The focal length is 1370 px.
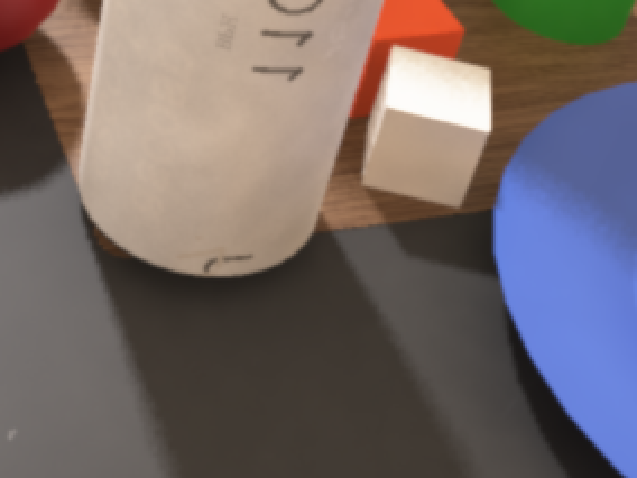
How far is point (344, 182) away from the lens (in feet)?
1.465

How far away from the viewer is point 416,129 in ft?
1.410

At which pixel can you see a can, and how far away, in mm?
(229, 48), 340 mm

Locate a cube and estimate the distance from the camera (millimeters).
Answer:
[427, 126], 429 millimeters

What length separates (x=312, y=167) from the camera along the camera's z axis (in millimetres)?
383

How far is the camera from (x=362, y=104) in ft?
1.532

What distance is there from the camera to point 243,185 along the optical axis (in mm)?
373
